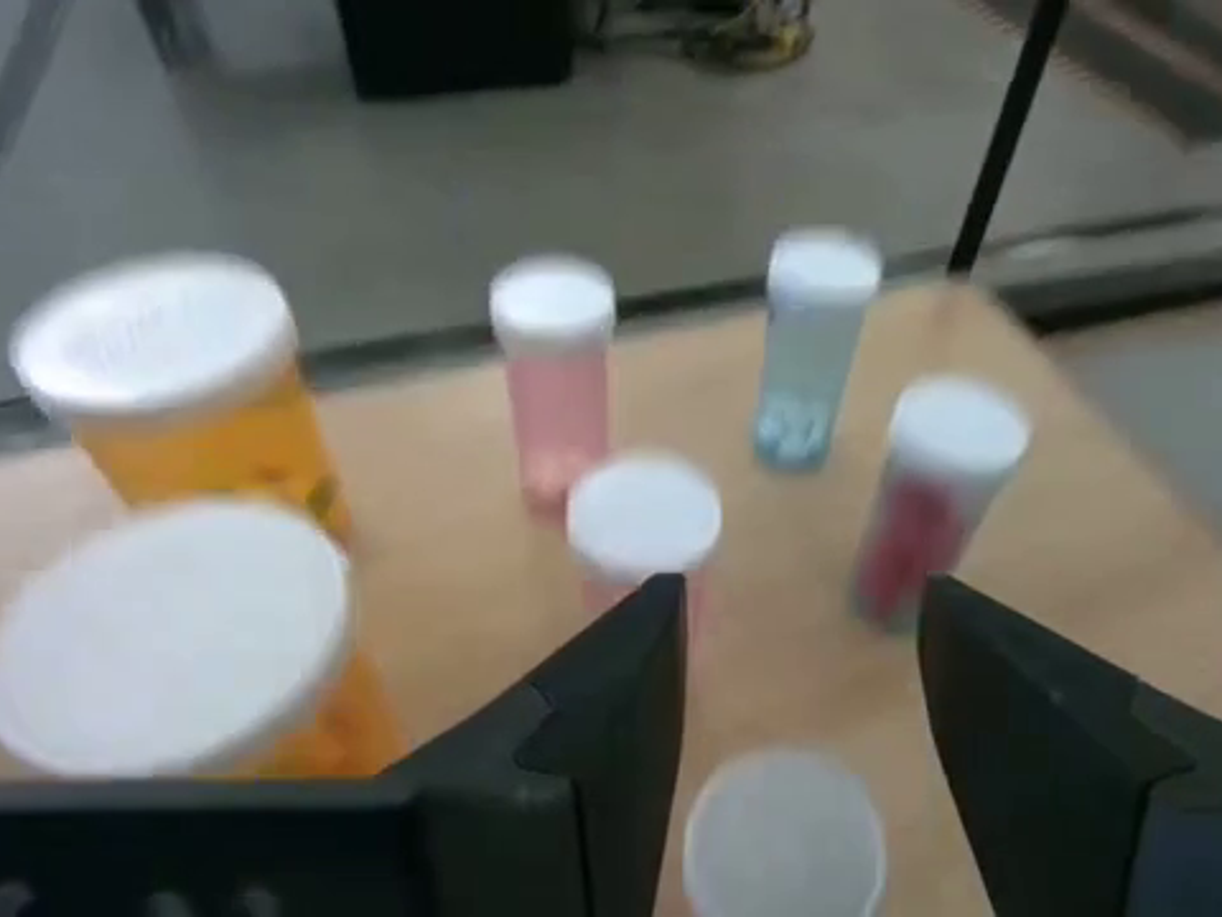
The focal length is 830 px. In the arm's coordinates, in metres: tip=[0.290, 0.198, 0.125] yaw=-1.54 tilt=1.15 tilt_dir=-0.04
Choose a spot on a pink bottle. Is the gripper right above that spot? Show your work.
Pink bottle: at (551, 291)
Going straight down, the gripper lands at: (724, 843)
Gap right in the image ≈ -0.047 m
Gap up in the image ≈ 0.088 m
Image right, in the arm's axes = (cos(yaw), sin(yaw)) = (cos(-1.54), sin(-1.54)) = (0.031, -1.000)
Image up, in the arm's axes = (-sin(yaw), cos(yaw)) = (1.000, 0.031)
Move = gap right × image right + gap up × image up = -0.047 × (0.031, -1.000) + 0.088 × (1.000, 0.031) = (0.087, 0.050) m
Goal = tip + move = (0.290, 0.198) + (0.087, 0.050) = (0.377, 0.248) m
Length of the move = √(0.087² + 0.050²) = 0.100 m
Lined up (within 0.02 m)? 0.100 ≥ 0.02, so no
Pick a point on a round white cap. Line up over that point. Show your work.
Round white cap: at (159, 340)
Going straight down, the gripper lands at: (724, 843)
Gap right in the image ≈ -0.115 m
Gap up in the image ≈ 0.059 m
Image right, in the arm's axes = (cos(yaw), sin(yaw)) = (cos(-1.54), sin(-1.54)) = (0.031, -1.000)
Image up, in the arm's axes = (-sin(yaw), cos(yaw)) = (1.000, 0.031)
Move = gap right × image right + gap up × image up = -0.115 × (0.031, -1.000) + 0.059 × (1.000, 0.031) = (0.055, 0.117) m
Goal = tip + move = (0.290, 0.198) + (0.055, 0.117) = (0.345, 0.315) m
Length of the move = √(0.055² + 0.117²) = 0.129 m
Already lined up (within 0.02 m)? 0.129 ≥ 0.02, so no
